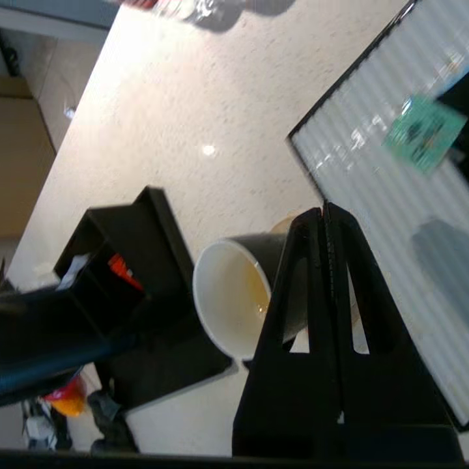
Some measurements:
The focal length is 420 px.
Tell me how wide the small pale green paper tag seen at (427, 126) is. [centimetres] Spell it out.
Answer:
Two centimetres.
